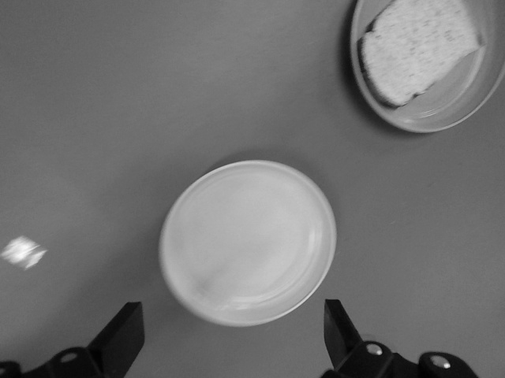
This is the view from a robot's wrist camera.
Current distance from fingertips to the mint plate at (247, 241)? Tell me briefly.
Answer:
Distance from the claw tips to the mint plate at (247, 241) is estimated at 20.2 centimeters.
